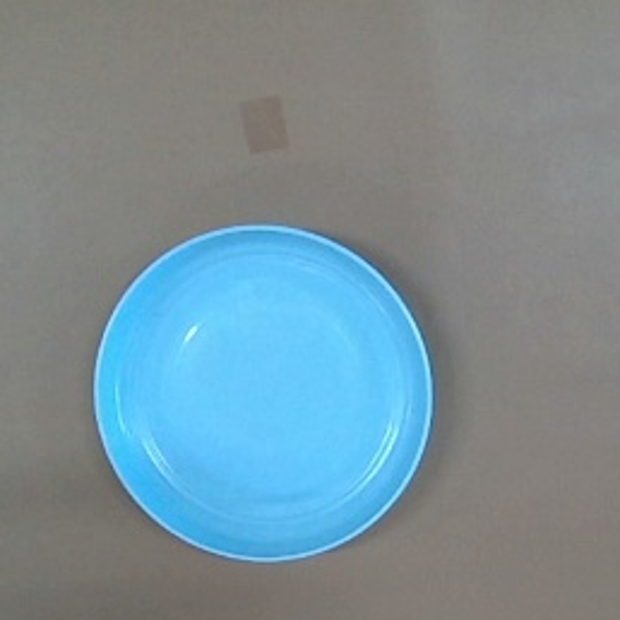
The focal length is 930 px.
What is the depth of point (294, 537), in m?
0.564
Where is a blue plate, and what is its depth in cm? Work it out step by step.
Pixel: (263, 376)
Edge pixels: (94, 394), (431, 394)
Size in pixels = 431 − 94 = 337 px
Actual size ≈ 19.7 cm
Depth = focal length × actual size / size in pixels = 930 × 19.7 / 337 = 54.4 cm
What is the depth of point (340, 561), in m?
0.582
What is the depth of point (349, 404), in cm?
56.1
